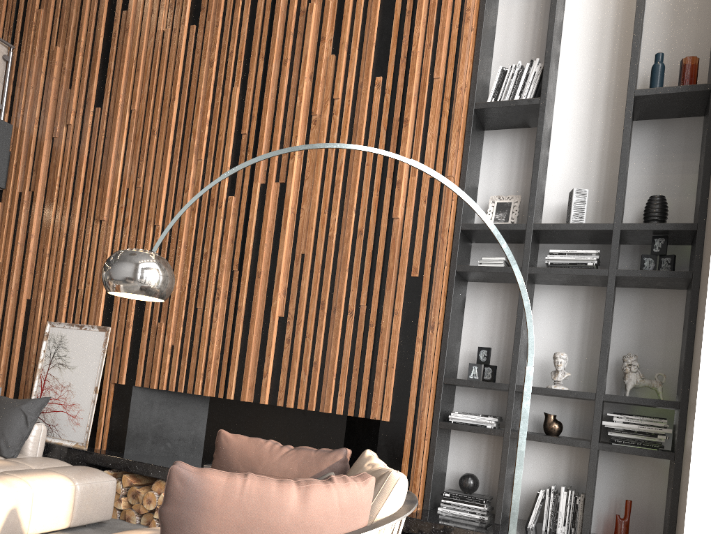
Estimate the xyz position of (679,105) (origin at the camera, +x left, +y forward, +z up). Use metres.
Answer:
(-1.97, 3.92, 0.97)

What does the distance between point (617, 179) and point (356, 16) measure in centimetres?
212

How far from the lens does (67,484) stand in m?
3.88

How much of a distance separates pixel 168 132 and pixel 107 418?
2352 millimetres

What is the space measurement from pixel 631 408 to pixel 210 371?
9.58 feet

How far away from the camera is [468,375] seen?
402cm

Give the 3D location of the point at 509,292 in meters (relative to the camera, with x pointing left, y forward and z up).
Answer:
(-1.06, 4.24, -0.18)

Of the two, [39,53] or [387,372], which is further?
[39,53]

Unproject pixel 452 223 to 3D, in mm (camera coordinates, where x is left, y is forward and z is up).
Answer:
(-642, 4129, 282)

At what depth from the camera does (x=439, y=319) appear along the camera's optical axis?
3.98 metres

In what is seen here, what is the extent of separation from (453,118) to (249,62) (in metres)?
1.76

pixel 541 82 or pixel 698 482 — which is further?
pixel 541 82

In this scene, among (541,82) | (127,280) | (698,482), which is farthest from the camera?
(541,82)

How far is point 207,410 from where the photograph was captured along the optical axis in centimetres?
497

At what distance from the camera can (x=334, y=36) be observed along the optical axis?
4702 millimetres

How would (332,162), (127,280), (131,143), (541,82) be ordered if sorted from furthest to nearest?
(131,143)
(332,162)
(541,82)
(127,280)

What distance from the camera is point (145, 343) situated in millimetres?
4801

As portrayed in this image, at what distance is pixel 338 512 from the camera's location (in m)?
2.01

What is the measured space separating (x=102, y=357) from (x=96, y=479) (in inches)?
43.7

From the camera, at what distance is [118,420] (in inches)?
189

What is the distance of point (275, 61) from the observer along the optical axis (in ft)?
16.0

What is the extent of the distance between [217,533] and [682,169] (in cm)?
359

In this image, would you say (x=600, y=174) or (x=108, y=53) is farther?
(x=108, y=53)
